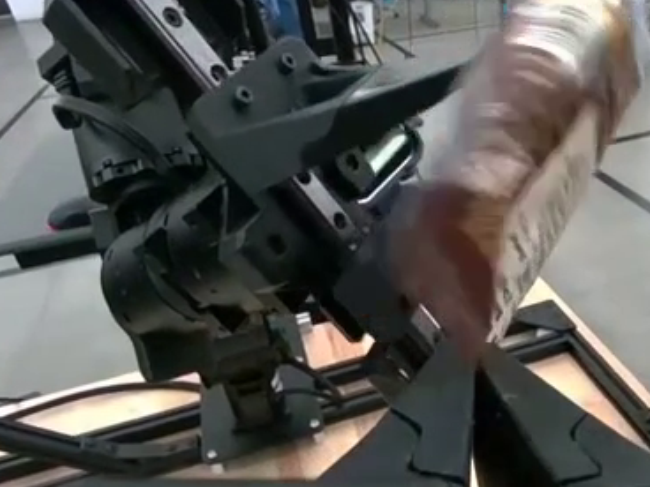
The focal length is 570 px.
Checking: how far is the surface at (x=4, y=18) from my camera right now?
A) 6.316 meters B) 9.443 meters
A)
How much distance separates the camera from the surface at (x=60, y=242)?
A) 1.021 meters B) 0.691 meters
A)
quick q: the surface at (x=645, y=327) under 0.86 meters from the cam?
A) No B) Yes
A)
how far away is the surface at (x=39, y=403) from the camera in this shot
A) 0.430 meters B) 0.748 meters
B)
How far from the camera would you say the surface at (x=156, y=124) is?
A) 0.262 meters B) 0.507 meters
A)
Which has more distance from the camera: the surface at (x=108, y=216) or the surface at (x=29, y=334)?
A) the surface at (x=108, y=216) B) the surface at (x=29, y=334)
B)
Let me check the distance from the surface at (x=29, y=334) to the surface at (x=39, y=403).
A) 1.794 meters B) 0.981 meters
A)
